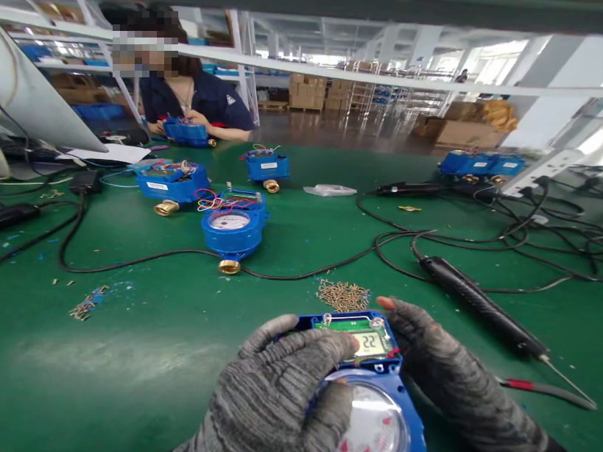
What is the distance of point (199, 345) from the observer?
27.9 centimetres

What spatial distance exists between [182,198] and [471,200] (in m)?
0.791

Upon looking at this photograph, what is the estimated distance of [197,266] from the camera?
40.0 cm

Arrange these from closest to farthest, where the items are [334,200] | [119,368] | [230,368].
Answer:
1. [230,368]
2. [119,368]
3. [334,200]

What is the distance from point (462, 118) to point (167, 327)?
6415mm

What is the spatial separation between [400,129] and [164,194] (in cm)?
950.0

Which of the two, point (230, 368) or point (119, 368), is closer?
point (230, 368)

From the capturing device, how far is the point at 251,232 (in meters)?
0.364

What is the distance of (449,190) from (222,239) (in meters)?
0.701

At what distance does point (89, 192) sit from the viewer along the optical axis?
0.627m

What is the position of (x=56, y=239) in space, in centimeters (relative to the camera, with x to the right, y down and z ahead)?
(-48.4, 3.8, 46.6)

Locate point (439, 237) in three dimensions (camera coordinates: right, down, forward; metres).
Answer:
(0.314, 0.037, 0.504)

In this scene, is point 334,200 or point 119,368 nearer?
point 119,368

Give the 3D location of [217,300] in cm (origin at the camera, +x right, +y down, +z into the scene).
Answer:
(-12.7, 14.9, 33.6)

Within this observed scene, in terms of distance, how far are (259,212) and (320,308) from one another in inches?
8.92

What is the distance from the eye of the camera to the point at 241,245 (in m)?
0.375

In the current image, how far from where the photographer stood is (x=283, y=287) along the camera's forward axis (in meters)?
0.361

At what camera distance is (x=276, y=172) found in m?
0.630

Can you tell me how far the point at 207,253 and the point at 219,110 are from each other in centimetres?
104.3

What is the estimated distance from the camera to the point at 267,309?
1.057 feet

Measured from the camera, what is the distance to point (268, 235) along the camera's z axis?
486 mm

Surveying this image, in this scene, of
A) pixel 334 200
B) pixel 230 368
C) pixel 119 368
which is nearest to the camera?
pixel 230 368
